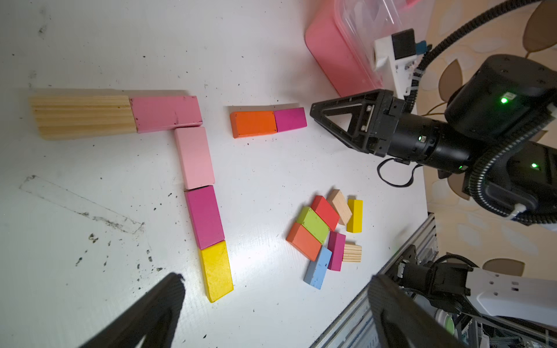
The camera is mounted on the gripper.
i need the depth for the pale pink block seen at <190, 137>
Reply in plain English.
206 mm.
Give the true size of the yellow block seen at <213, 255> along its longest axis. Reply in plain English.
I'd say 57 mm.
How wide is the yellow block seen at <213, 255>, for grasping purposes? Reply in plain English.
Around 29 mm across.
